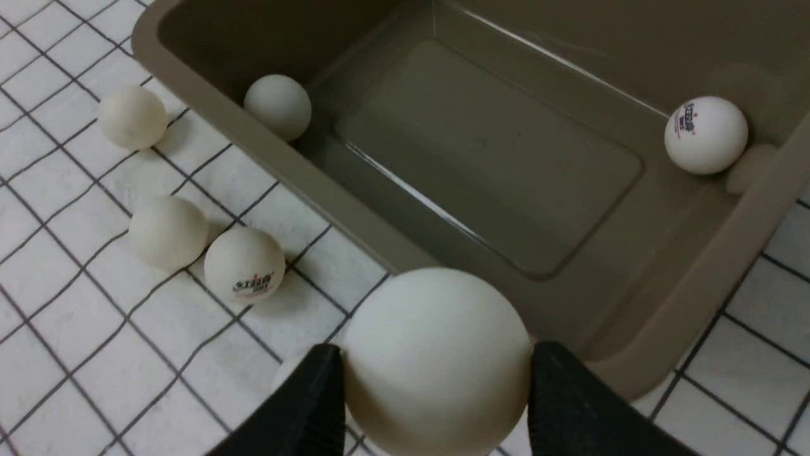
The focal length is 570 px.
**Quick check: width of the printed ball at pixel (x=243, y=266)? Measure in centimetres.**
About 4.0 centimetres

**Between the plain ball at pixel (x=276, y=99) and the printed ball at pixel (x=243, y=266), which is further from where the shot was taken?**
The plain ball

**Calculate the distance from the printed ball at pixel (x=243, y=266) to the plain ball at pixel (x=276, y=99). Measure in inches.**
About 4.3 inches

